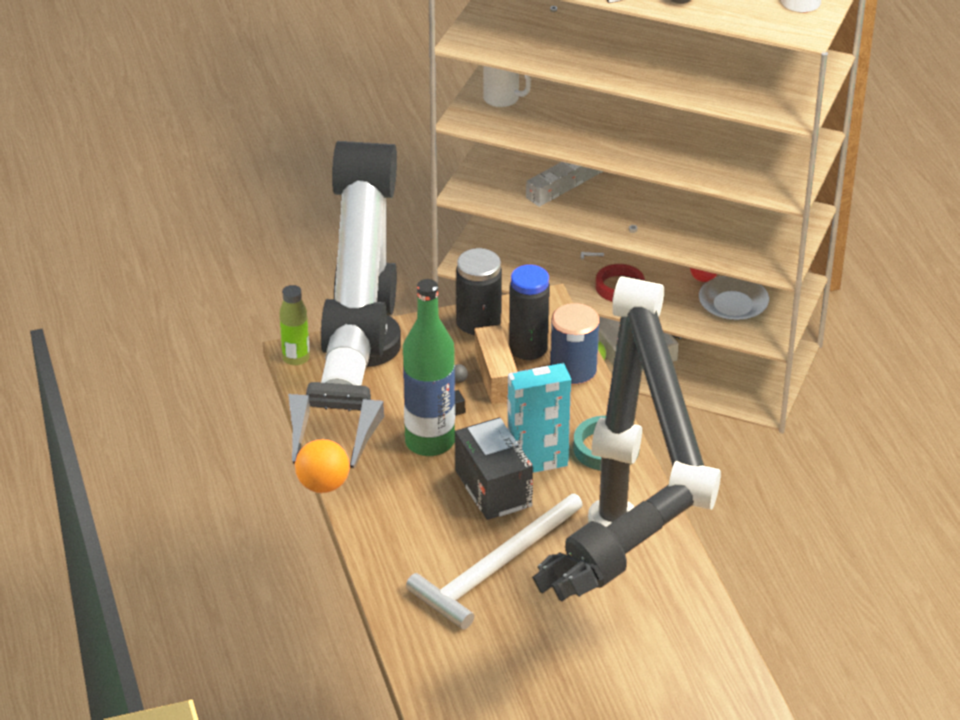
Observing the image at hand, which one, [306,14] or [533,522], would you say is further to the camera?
[306,14]

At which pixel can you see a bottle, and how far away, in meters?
(294, 327), 3.730 meters

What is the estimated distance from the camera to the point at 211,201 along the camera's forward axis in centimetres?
554.1

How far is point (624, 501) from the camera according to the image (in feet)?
11.31

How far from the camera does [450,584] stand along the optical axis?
133.28 inches

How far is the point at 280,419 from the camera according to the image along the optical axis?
4972 millimetres

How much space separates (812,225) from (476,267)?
4.254 feet

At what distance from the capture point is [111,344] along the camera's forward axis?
5153mm

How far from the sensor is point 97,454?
4.89 metres

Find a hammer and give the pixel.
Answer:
(488, 565)

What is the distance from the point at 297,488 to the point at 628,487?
1492 mm

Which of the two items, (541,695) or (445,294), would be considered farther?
(445,294)

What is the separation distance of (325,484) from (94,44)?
2943 mm

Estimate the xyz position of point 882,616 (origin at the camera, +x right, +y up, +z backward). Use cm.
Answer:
(76.3, -48.6, -455.3)

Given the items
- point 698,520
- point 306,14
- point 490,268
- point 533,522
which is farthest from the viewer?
point 306,14

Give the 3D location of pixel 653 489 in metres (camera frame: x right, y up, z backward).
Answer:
(0.258, -0.192, -3.569)

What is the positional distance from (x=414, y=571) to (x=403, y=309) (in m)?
1.85

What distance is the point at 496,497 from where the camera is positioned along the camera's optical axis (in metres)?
3.50

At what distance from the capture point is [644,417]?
497.9 centimetres
